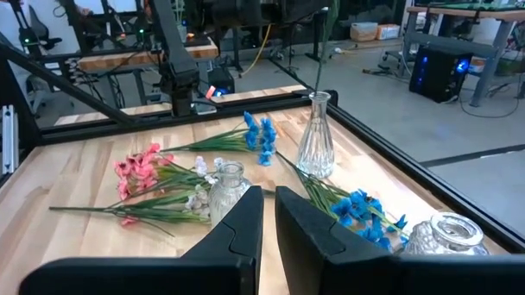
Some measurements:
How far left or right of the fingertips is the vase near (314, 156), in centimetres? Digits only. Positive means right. +9.8
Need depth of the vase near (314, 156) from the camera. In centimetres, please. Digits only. 44.1
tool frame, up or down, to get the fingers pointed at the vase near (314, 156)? down
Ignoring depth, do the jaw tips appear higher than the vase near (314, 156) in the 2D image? no
